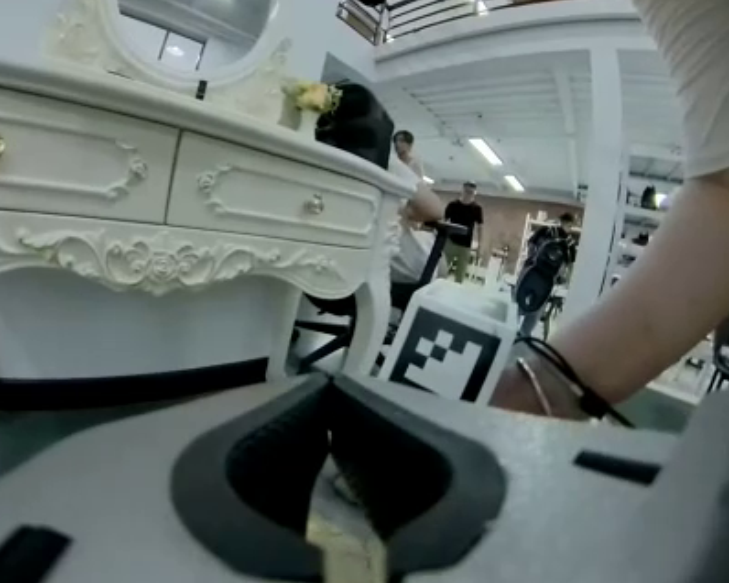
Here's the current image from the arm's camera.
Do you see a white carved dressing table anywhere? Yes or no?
Yes

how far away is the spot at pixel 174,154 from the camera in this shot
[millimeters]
In camera coordinates, the spot at pixel 174,154 has a depth of 258 millimeters.

